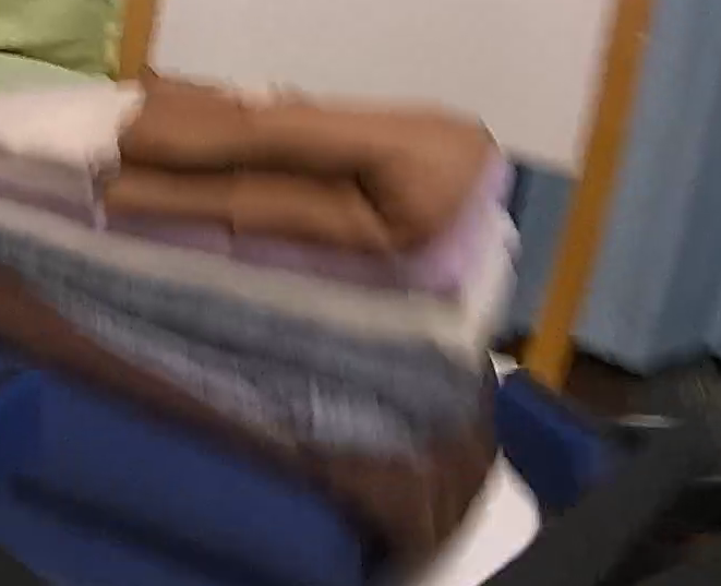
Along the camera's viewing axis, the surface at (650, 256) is 130.0 centimeters out.
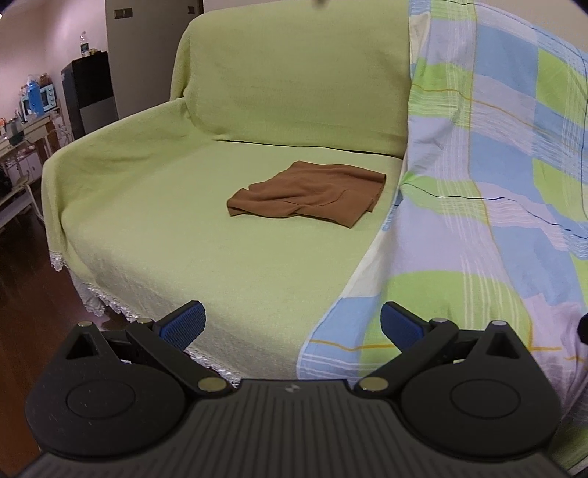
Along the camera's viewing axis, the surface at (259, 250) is 29.8 centimeters out.
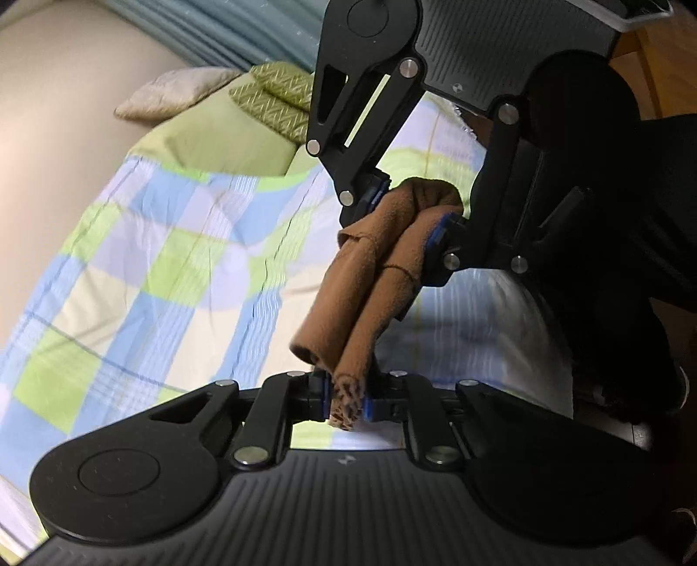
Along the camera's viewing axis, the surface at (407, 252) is 10.1 centimeters out.
